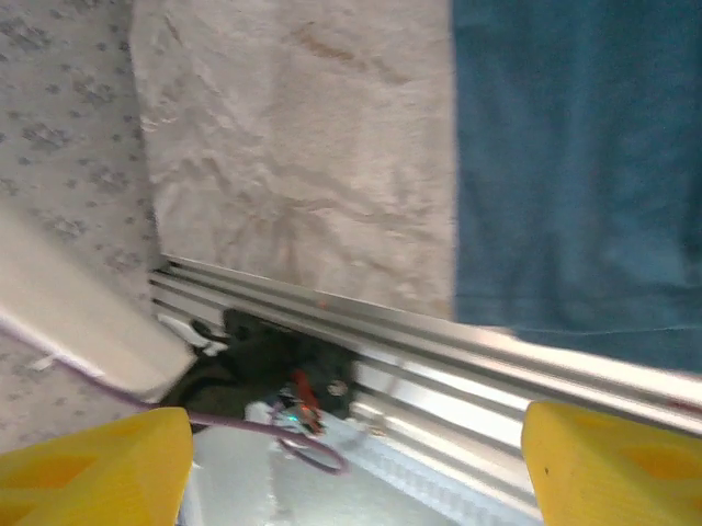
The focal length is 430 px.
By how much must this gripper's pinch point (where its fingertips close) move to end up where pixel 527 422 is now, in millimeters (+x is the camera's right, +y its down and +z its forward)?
(37, -1, -1)

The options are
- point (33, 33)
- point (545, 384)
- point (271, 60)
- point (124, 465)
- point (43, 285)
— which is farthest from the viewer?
point (33, 33)

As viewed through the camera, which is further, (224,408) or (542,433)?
(224,408)

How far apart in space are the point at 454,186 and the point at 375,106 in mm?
84

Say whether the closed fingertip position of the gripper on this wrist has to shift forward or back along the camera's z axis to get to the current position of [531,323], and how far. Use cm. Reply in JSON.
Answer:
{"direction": "forward", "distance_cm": 15.3}

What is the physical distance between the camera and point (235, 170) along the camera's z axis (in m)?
0.44

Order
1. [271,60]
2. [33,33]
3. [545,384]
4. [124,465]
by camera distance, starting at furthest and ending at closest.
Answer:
[33,33] → [271,60] → [545,384] → [124,465]

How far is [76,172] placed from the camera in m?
0.56

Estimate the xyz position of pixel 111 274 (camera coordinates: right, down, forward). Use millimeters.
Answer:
(-343, 16, 606)

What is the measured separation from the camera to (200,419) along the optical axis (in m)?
0.33

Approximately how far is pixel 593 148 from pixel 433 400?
0.21 meters

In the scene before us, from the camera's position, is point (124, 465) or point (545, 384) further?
point (545, 384)

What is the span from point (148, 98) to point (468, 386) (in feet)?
1.63

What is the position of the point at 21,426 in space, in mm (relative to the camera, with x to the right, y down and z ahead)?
(-427, 211, 547)

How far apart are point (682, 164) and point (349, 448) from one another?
34.9 cm

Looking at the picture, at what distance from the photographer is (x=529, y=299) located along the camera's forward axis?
9.67 inches

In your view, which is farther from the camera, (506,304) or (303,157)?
(303,157)

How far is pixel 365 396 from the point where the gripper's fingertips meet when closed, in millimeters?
300

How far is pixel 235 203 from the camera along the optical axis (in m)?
0.45

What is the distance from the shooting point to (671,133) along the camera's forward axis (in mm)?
192

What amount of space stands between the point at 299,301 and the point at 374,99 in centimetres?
20.2

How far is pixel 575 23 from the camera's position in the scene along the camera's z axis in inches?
8.27

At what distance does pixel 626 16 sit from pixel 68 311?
336mm

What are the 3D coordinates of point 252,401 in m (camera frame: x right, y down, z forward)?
(-0.087, 0.120, 0.372)

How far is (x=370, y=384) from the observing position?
37.5cm

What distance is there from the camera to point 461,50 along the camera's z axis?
0.25 meters

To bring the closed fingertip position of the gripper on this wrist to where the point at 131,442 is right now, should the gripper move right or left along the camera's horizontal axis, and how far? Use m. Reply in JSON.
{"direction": "left", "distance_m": 0.040}
